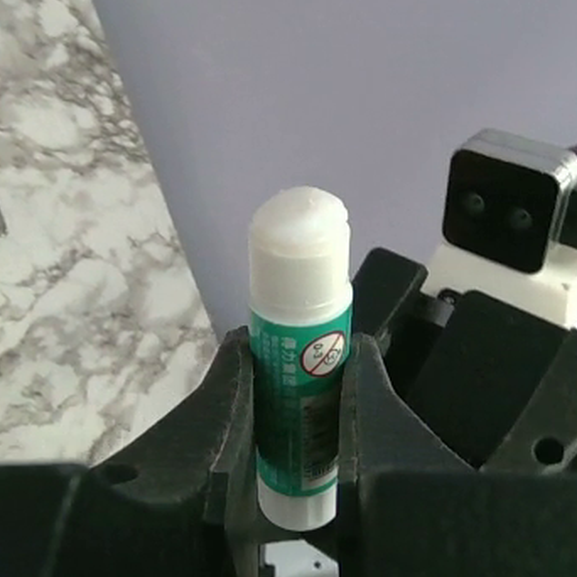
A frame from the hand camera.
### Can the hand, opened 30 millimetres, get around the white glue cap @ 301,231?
Yes

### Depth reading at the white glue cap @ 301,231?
109 millimetres

